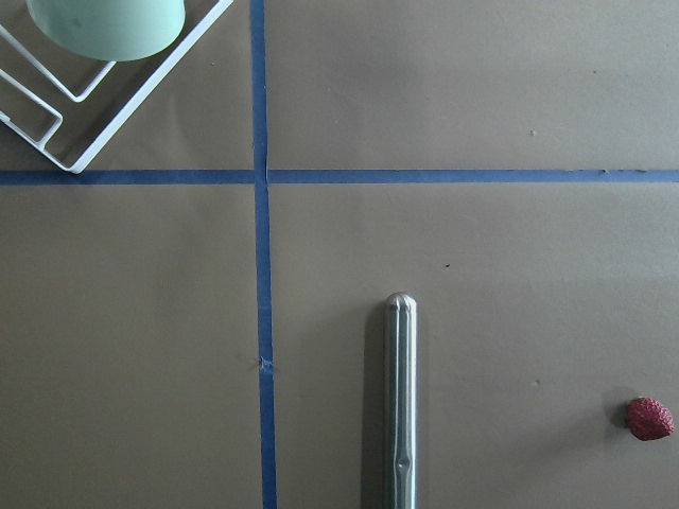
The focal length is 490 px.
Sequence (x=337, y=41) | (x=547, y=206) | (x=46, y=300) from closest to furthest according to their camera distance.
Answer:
(x=46, y=300) → (x=337, y=41) → (x=547, y=206)

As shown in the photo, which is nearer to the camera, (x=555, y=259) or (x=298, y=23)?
(x=298, y=23)

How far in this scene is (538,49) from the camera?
0.376 m

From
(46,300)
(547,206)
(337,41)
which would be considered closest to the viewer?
(46,300)

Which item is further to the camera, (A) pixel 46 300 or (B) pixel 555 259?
(B) pixel 555 259

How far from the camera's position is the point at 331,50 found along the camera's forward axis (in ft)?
1.163

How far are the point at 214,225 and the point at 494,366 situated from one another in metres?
0.232

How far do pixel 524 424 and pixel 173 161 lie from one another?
324mm

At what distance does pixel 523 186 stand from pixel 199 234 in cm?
24.2

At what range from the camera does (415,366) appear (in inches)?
13.94

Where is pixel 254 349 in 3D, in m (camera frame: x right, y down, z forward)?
(-0.061, 0.065, 0.350)

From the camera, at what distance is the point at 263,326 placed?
1.150 ft

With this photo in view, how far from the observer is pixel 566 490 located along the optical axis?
38.3 centimetres

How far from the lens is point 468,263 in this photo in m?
0.371

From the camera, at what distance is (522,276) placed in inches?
14.83

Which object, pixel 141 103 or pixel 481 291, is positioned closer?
pixel 141 103

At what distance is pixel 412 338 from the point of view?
0.351 meters

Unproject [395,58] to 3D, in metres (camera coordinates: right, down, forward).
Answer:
(0.040, -0.145, 0.361)

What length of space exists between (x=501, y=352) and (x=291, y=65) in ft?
0.862

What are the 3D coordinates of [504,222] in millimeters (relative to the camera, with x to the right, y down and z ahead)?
(125, -27, 374)

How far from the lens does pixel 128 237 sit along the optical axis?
33.7 cm

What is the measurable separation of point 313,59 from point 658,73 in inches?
10.80

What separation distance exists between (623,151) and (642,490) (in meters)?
0.271
